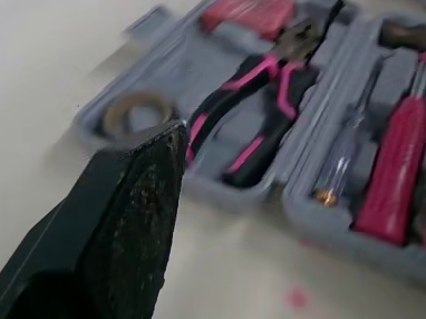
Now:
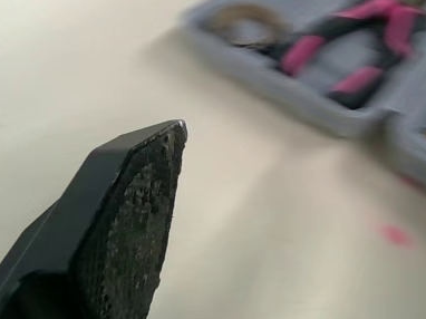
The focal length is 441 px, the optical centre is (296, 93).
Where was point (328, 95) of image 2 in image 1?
[224, 177]
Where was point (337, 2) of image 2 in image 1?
[229, 71]
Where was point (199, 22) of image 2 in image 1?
[94, 123]
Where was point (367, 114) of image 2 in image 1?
[263, 188]
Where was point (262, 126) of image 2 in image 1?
hidden
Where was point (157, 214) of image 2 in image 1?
on the gripper
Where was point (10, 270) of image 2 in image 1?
on the gripper
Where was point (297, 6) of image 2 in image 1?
[191, 81]
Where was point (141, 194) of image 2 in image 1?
on the gripper
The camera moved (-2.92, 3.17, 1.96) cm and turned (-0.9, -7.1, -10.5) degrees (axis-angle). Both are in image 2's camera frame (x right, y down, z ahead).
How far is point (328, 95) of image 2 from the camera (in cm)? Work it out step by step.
Match in image 1: (224, 177)
Lens distortion: small
Corrected for the turn = (224, 177) rotated by (0.9, 7.1, 10.5) degrees = (266, 159)
Disparity in y = 159 - 95 = 64 px
Pixels from centre = 159 - 93 = 66 px
Depth = (focal length * move down - pixels from centre * move ahead) / disparity = (441 * 3.17 - 66 * 1.96) / 64 = (1397.97 - 129.36) / 64 = 1268.61 / 64 = 19.8 cm
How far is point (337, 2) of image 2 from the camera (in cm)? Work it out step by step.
Match in image 1: (229, 71)
Lens distortion: small
Corrected for the turn = (229, 71) rotated by (0.9, 7.1, 10.5) degrees = (290, 58)
Disparity in y = 58 - 2 = 56 px
Pixels from centre = 58 - 93 = -35 px
Depth = (focal length * move down - pixels from centre * move ahead) / disparity = (441 * 3.17 - (-35) * 1.96) / 56 = (1397.97 - (-68.6)) / 56 = 1466.57 / 56 = 26.2 cm
